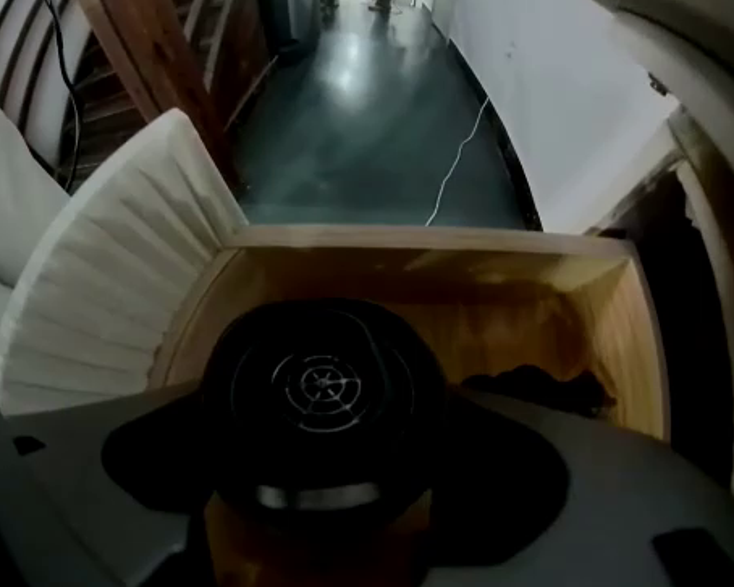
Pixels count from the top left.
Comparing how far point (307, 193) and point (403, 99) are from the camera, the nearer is point (307, 193).
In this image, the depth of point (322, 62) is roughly 1238 mm.
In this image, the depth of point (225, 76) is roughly 742 mm.
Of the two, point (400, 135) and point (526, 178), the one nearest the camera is point (526, 178).
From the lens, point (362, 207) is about 901 mm away.
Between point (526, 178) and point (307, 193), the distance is 922 mm.
